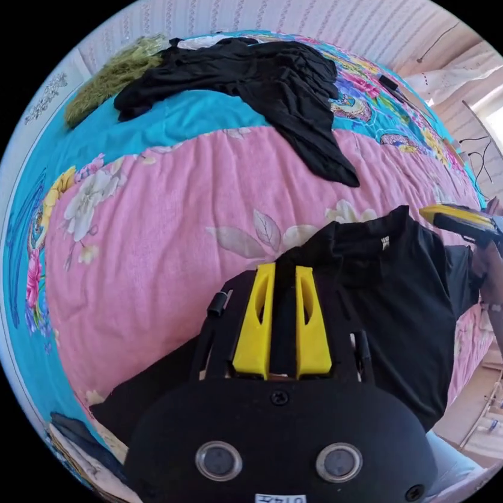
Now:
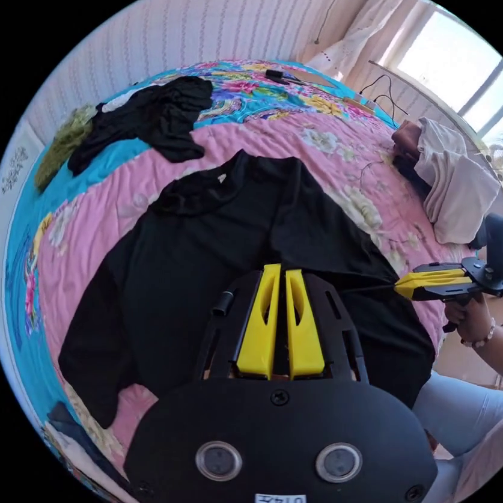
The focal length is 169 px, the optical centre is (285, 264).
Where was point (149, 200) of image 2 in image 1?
[284, 236]
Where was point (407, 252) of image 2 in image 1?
[464, 340]
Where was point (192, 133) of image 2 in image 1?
[334, 132]
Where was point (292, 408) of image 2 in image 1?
on the gripper
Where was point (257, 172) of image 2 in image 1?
[418, 249]
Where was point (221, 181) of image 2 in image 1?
[386, 248]
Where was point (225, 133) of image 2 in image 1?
[373, 155]
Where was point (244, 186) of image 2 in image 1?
[403, 263]
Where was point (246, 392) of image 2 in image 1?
on the gripper
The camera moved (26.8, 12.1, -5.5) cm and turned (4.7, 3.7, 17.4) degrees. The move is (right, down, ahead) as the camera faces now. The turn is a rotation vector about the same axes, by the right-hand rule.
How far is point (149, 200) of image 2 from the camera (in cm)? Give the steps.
Same point in image 1: (284, 236)
Lens distortion: too large to triangulate
Estimated depth ≈ 27.4 cm
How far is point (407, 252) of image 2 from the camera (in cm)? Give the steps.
Same point in image 1: (464, 340)
Lens distortion: too large to triangulate
Estimated depth ≈ 39.5 cm
